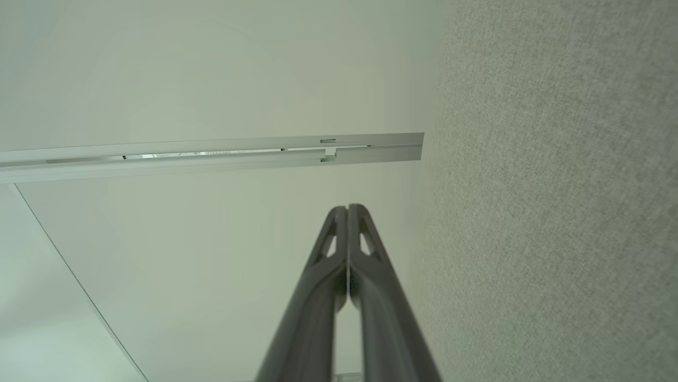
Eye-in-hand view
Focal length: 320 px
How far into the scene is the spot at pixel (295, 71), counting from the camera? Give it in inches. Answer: 25.7in.
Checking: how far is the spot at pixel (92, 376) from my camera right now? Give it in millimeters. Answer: 1174mm.
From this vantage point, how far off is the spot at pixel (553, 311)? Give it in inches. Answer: 7.1in.
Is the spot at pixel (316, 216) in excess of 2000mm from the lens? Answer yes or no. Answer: No.
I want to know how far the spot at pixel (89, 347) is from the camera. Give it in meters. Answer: 1.078m.
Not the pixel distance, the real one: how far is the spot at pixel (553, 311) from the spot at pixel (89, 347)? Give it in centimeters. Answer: 141.1cm.
